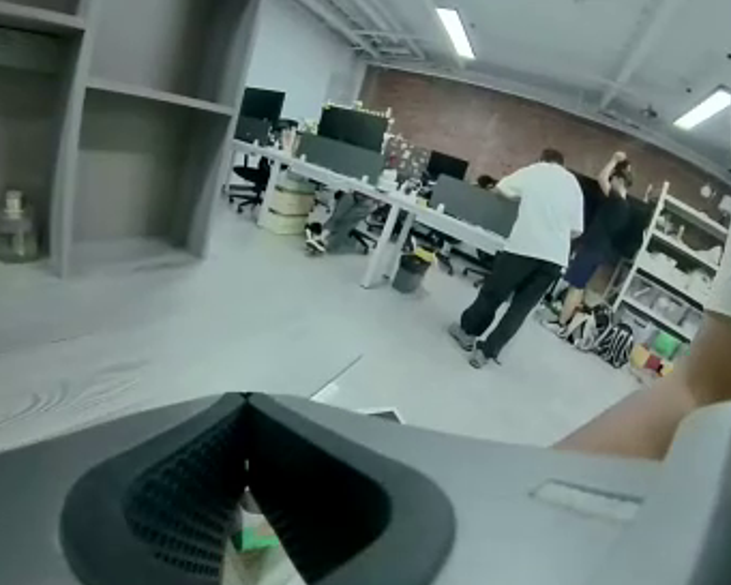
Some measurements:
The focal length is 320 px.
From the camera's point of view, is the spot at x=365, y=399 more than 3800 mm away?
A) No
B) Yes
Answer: A) No
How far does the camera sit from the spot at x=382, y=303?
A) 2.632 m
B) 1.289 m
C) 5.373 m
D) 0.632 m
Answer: A) 2.632 m
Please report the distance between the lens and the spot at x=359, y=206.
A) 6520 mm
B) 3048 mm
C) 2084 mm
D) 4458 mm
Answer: B) 3048 mm
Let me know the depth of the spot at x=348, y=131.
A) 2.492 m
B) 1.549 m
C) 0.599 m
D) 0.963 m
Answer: A) 2.492 m
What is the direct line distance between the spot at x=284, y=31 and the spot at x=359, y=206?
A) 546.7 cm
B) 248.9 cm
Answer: B) 248.9 cm
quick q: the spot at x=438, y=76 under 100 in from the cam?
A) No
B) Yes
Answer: A) No
